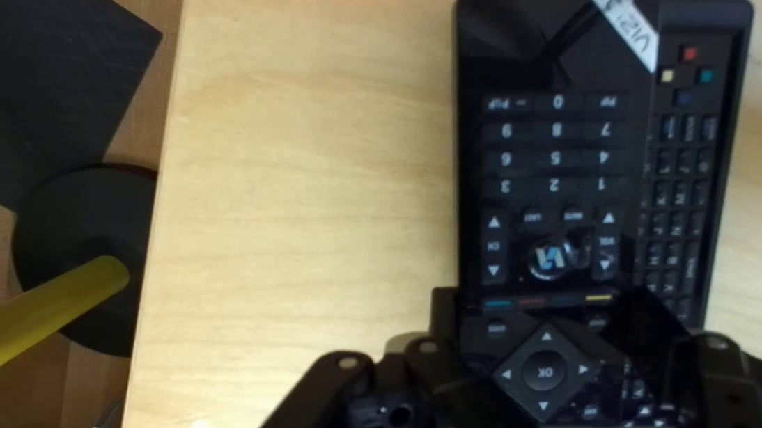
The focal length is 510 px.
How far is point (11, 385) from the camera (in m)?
0.986
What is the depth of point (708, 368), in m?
0.109
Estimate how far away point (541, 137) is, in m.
0.145
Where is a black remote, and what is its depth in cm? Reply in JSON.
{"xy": [595, 131], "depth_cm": 14.5}
